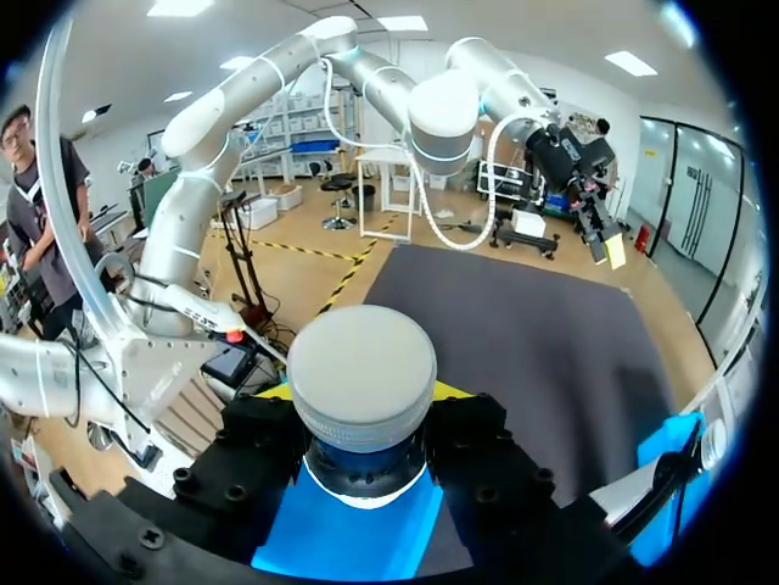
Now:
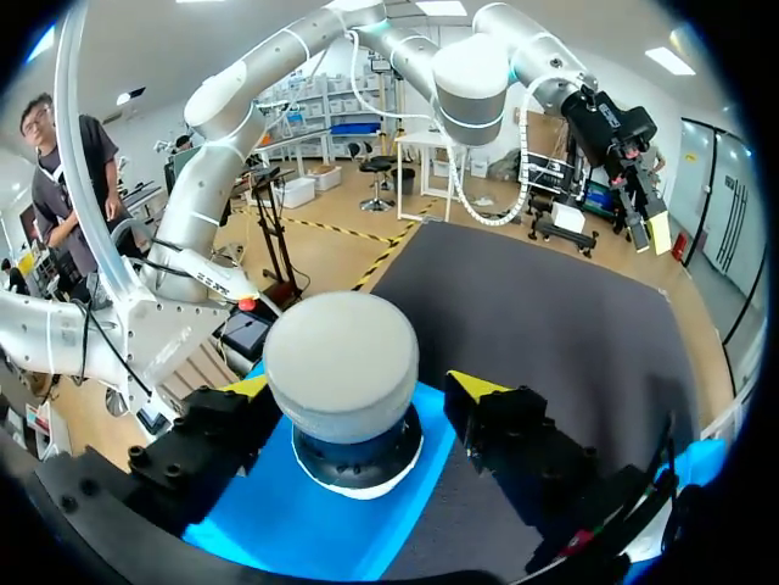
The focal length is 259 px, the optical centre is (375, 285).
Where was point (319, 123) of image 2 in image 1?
[279, 142]
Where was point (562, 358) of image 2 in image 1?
[533, 362]
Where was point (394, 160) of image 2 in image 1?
[355, 177]
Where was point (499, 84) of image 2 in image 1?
[470, 123]
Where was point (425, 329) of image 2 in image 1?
hidden
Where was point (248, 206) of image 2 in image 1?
[212, 229]
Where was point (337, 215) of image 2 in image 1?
[300, 235]
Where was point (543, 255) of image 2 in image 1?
[508, 269]
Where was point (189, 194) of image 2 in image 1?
[170, 227]
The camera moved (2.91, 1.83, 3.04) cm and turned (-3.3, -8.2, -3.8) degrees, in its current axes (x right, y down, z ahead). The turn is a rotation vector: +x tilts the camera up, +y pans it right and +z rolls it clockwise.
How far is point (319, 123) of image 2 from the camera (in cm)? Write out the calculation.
Match in image 1: (279, 142)
Lens distortion: too large to triangulate
Depth ≈ 382.5 cm
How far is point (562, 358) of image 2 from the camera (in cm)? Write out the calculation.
Match in image 1: (533, 362)
Lens distortion: too large to triangulate
Depth ≈ 26.4 cm
